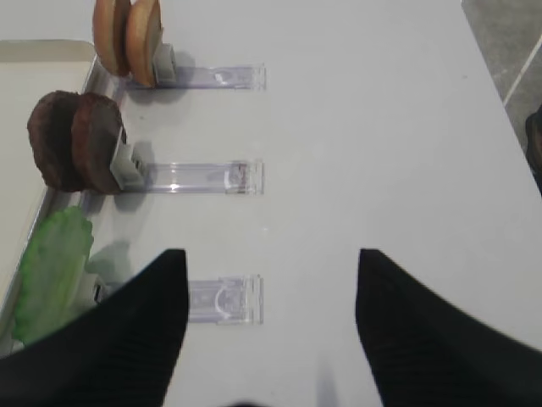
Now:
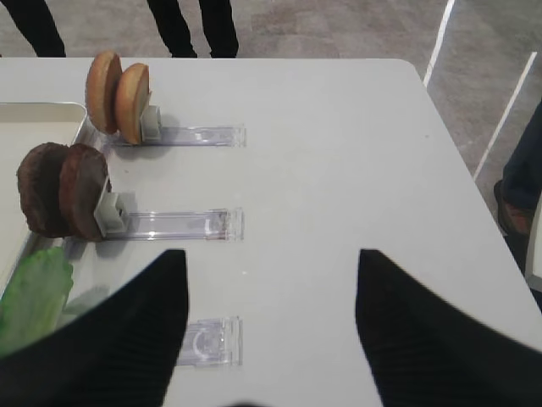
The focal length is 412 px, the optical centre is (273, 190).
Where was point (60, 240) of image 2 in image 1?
[78, 194]
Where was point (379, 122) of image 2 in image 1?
[413, 61]
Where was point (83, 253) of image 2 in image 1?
[102, 207]
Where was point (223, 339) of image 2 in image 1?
[244, 297]
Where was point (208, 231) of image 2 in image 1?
[228, 185]
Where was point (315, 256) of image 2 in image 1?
[338, 213]
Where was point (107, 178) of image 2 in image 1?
[122, 128]
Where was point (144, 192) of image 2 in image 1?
[160, 140]
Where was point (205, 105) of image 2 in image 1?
[222, 41]
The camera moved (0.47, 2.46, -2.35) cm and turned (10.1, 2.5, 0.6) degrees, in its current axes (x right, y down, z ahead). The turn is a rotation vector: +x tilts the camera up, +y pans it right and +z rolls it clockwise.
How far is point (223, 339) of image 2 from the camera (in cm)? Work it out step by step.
Same point in image 1: (244, 297)
Lens distortion: small
With the camera's turn undone = (244, 297) rotated by (-10.1, -2.5, -0.6) degrees = (225, 380)
Shift in y = 380 - 339 = 41 px
Pixels from centre = 380 - 190 = 190 px
Depth = (focal length * move down - pixels from centre * move ahead) / shift = (412 * 2.46 - 190 * (-2.35)) / 41 = (1013.52 - (-446.5)) / 41 = 1460.02 / 41 = 35.6 cm
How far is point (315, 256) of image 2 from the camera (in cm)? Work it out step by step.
Same point in image 1: (338, 213)
Lens distortion: small
With the camera's turn undone = (338, 213) rotated by (-10.1, -2.5, -0.6) degrees = (322, 286)
Shift in y = 286 - 256 = 30 px
Pixels from centre = 286 - 190 = 96 px
Depth = (focal length * move down - pixels from centre * move ahead) / shift = (412 * 2.46 - 96 * (-2.35)) / 30 = (1013.52 - (-225.6)) / 30 = 1239.12 / 30 = 41.3 cm
